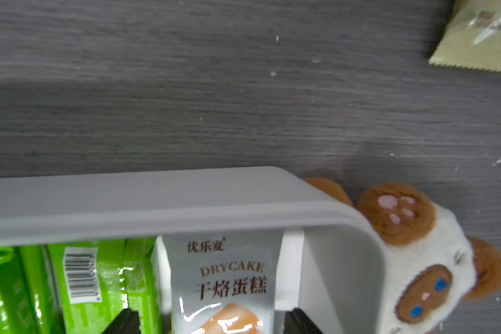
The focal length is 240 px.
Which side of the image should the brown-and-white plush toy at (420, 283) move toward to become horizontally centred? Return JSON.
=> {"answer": "left"}
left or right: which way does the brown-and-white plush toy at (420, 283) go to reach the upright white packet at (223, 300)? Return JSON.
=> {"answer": "left"}
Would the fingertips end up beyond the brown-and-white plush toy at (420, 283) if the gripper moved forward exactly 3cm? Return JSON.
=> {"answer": true}
